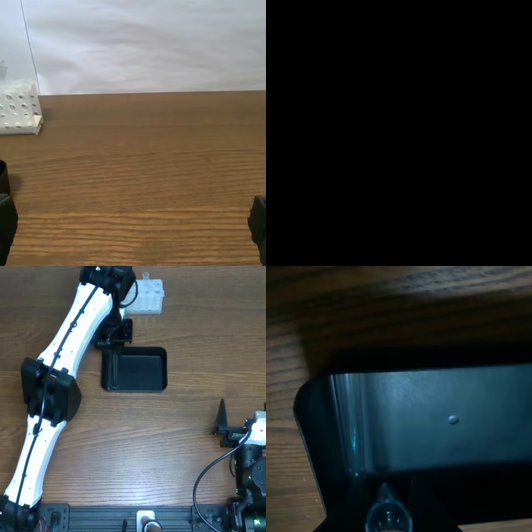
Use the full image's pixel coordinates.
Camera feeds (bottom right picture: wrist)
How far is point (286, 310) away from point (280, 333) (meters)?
0.014 m
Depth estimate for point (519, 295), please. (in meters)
0.133 m
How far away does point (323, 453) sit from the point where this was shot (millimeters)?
134 mm
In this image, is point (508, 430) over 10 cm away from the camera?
yep
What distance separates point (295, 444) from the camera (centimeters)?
17.3 cm
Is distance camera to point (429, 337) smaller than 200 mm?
yep
